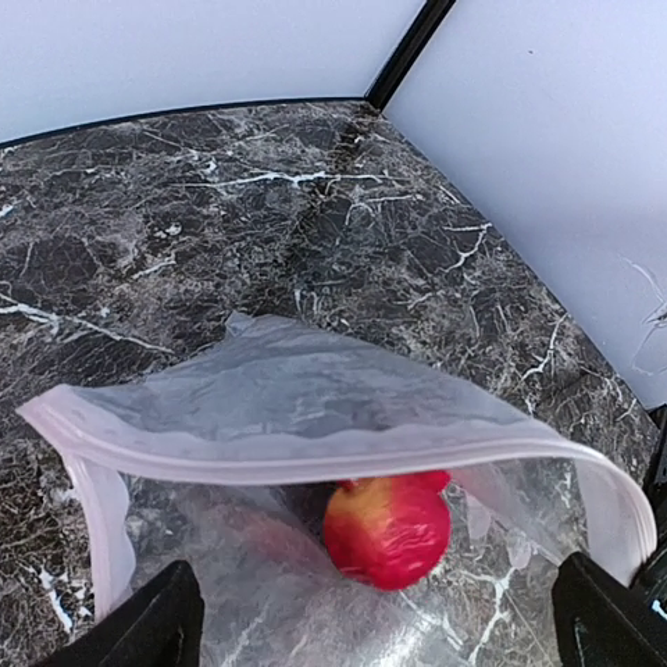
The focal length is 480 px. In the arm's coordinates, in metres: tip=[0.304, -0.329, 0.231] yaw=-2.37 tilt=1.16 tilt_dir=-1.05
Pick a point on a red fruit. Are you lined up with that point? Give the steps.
Red fruit: pixel (388, 524)
Going straight down, the gripper lands at: (205, 622)
Gap right in the image: about 0.079 m
Gap up in the image: about 0.058 m
Image right, in the arm's axes = (cos(yaw), sin(yaw)) = (cos(-2.37), sin(-2.37)) = (-0.717, -0.697)
Image up, in the arm's axes = (-sin(yaw), cos(yaw)) = (0.697, -0.717)
Move = gap right * image right + gap up * image up = 0.079 * (-0.717, -0.697) + 0.058 * (0.697, -0.717) = (-0.016, -0.097) m
Goal = tip + move = (0.304, -0.329) + (-0.016, -0.097) = (0.288, -0.426) m
Length of the move = sqrt((-0.016)^2 + (-0.097)^2) = 0.098 m
Lined up (within 0.02 m)? 0.098 >= 0.02, so no
